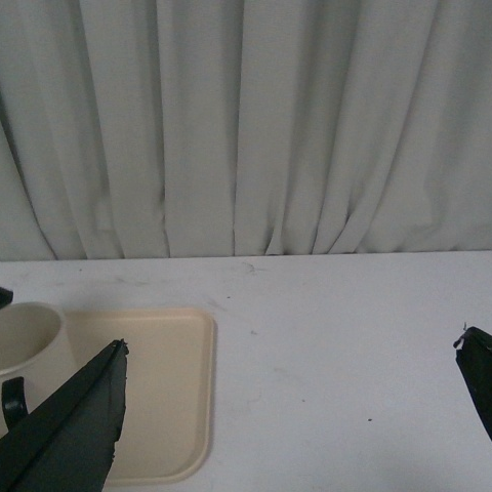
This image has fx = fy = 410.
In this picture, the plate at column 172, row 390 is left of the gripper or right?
I'd say left.
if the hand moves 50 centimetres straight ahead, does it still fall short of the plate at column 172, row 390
nope
